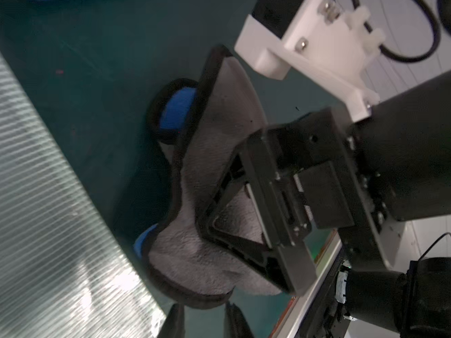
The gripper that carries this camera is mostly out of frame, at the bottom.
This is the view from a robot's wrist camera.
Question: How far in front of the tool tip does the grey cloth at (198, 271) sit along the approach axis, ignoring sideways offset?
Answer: Around 5 centimeters to go.

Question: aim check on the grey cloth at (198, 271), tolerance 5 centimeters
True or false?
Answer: true

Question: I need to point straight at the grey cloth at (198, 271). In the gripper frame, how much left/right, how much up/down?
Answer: It's 1 centimeter to the left and 3 centimeters down in the gripper's frame.

